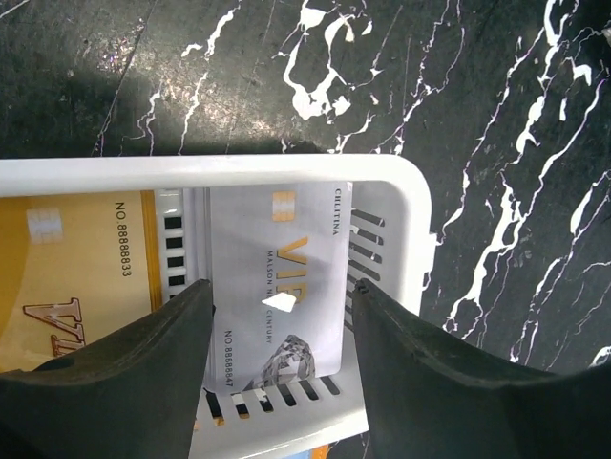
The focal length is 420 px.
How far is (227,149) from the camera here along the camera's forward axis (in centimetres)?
15.2

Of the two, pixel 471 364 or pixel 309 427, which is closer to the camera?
pixel 471 364

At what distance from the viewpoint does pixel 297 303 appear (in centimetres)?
16.3

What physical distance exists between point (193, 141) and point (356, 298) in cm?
7.9

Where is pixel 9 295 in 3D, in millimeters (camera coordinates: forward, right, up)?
(118, -89, -20)

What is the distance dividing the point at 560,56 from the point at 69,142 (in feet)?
0.733

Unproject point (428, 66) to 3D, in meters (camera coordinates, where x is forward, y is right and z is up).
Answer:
(0.179, 0.052, 0.069)

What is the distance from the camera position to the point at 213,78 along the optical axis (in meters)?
0.144

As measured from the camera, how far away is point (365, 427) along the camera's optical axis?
167 millimetres

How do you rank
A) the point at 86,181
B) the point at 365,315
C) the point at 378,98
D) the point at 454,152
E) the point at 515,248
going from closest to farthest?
1. the point at 86,181
2. the point at 365,315
3. the point at 378,98
4. the point at 454,152
5. the point at 515,248

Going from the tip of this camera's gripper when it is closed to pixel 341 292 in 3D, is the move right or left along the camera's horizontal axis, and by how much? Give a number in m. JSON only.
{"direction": "right", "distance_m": 0.023}

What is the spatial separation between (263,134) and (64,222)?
7.5 cm

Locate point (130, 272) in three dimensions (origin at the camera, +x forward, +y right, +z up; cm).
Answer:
(13.3, -5.8, -1.4)

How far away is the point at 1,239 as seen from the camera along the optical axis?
0.114m

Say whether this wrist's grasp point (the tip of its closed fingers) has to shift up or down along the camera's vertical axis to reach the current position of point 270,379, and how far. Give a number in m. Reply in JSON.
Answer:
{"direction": "down", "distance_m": 0.040}

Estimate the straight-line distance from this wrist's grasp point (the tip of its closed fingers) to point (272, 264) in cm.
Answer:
1.0

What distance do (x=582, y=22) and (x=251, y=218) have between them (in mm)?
193

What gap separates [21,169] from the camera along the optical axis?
0.302 ft

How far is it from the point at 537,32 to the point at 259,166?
0.538 ft

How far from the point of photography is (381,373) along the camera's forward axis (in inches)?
4.09

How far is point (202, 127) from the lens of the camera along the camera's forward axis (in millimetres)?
146

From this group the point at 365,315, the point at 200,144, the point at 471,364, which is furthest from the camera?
the point at 200,144

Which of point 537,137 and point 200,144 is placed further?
point 537,137

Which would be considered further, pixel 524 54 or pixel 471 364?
pixel 524 54

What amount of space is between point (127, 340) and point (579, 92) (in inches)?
9.57

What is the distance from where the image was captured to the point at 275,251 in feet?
0.502

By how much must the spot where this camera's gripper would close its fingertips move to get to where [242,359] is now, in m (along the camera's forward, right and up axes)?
(0.010, -0.016, -0.030)
